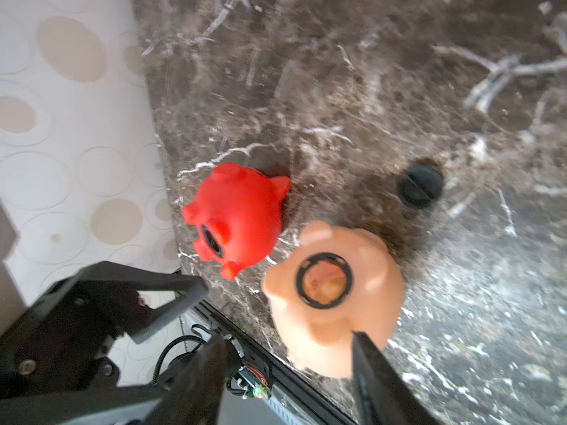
Question: Quick one: point x=35, y=225 or point x=427, y=335, which is farther out from the camera?
Answer: Point x=35, y=225 is farther.

Question: So how far away from us is point x=113, y=280 in this picture? Round it.
Answer: I'd estimate 0.16 meters.

Question: How far are point x=162, y=92 and point x=427, y=335 from each other? Round it.
Answer: ~0.56 meters

Question: Point x=372, y=98 from point x=62, y=276, distance? Round it.
Answer: Around 0.68 meters, point to point.

Question: Looking at this photo, what's the depth of point x=372, y=98? Round it.
Answer: Around 0.21 meters.

Question: please estimate depth for point x=162, y=92
Round it.
Answer: 0.47 meters or so.

